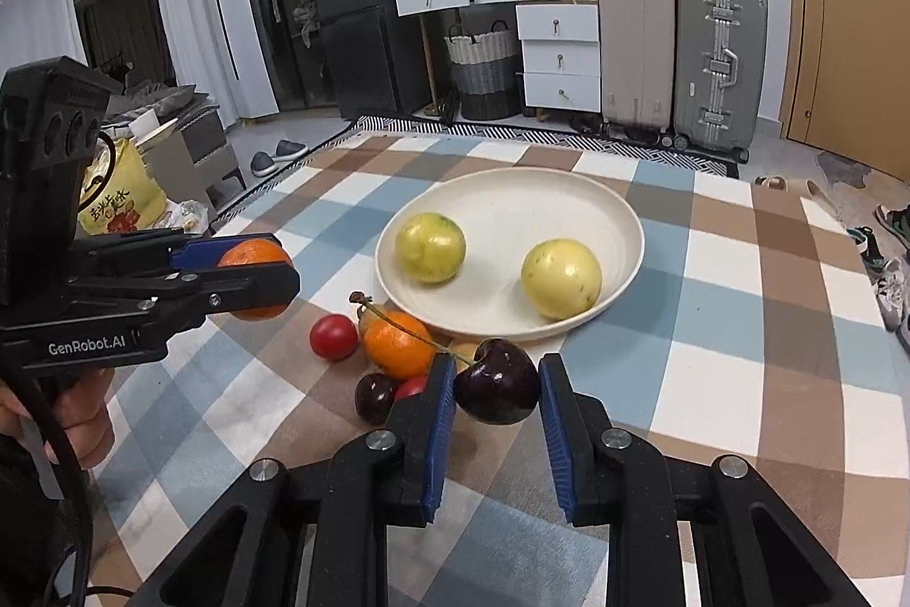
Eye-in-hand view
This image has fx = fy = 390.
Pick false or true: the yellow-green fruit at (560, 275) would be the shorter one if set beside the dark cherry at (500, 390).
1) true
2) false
2) false
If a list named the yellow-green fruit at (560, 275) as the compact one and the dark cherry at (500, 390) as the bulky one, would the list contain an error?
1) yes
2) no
1) yes
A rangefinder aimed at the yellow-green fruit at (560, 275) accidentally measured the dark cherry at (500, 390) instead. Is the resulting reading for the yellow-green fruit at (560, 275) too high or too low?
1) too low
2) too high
1) too low
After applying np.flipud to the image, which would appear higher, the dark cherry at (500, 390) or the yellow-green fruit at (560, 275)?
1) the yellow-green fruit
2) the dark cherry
2) the dark cherry
